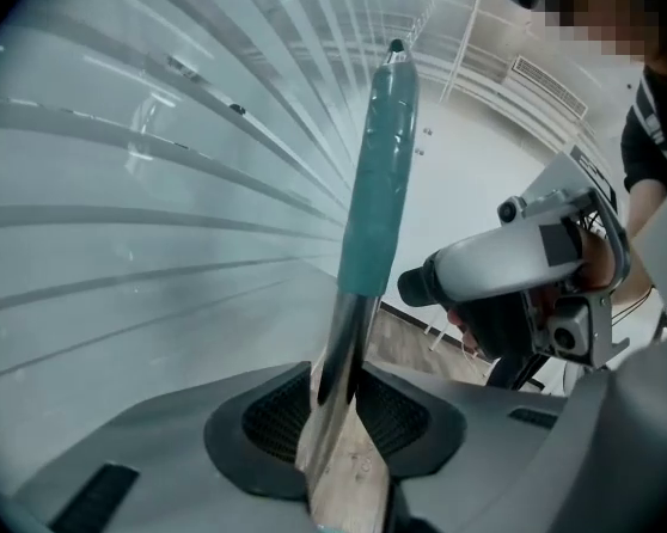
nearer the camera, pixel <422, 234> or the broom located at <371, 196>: The broom located at <371, 196>.
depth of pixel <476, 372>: 4.6 ft.
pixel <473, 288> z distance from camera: 0.2 ft.
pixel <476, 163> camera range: 5.2 ft.
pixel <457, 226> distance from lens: 5.6 ft.
